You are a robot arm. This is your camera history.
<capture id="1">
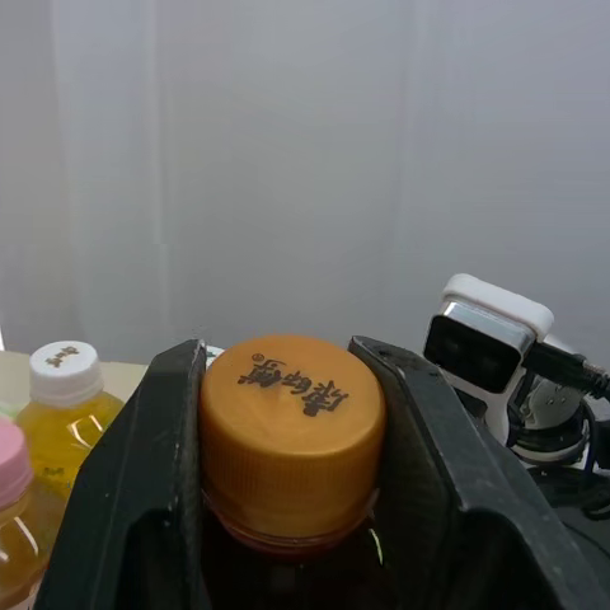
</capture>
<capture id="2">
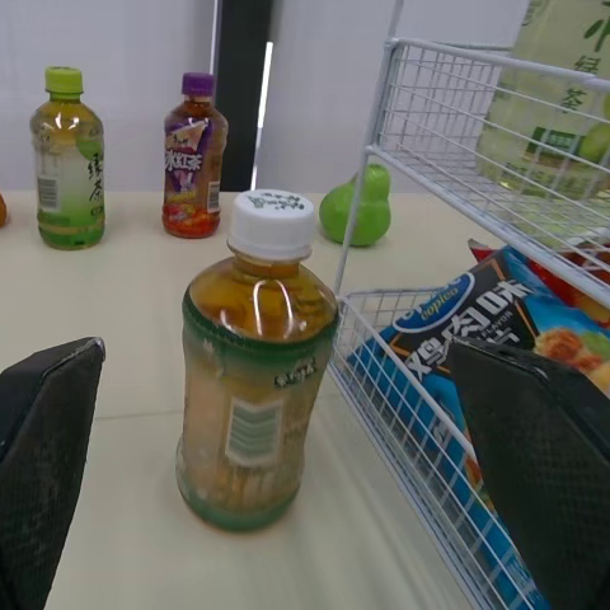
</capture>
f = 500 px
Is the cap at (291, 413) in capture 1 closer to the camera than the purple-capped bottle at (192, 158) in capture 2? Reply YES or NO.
YES
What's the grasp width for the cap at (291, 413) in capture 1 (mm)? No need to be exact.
27
